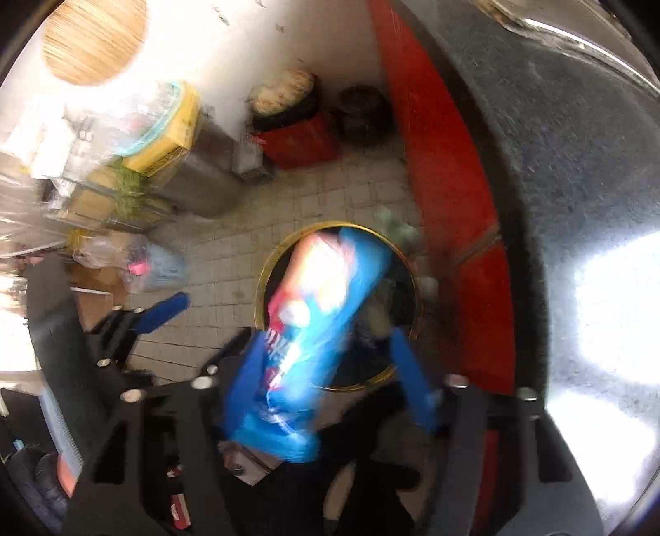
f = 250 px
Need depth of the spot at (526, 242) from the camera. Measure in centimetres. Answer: 7.4 cm
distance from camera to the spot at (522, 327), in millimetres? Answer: 79 mm
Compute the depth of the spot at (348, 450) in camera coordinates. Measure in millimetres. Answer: 457 mm
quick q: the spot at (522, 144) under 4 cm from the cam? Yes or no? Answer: no
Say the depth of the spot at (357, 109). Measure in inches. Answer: 29.5 in
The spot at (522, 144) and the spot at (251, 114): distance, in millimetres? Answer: 929 mm
